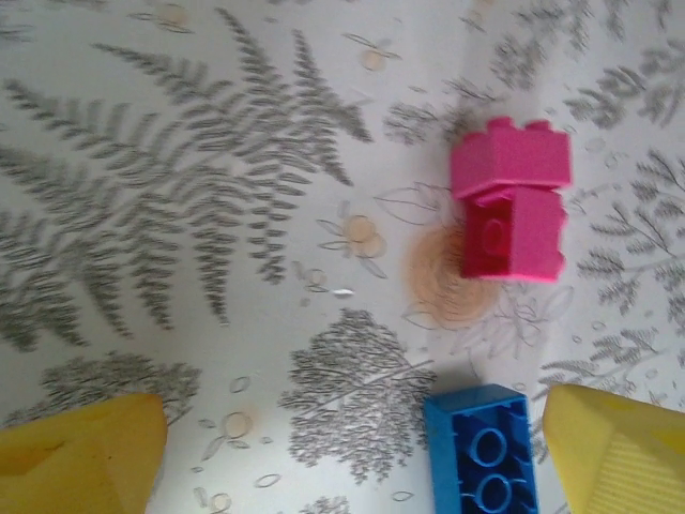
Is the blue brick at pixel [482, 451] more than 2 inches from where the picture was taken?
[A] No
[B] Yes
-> [B]
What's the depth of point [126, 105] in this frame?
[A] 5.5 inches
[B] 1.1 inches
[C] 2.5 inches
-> [A]
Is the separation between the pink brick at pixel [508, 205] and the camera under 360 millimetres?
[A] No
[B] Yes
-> [B]
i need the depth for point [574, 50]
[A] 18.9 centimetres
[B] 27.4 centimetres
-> [A]
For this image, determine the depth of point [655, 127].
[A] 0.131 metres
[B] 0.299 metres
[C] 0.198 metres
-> [C]
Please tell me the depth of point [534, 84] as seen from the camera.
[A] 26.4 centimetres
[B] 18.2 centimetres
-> [B]
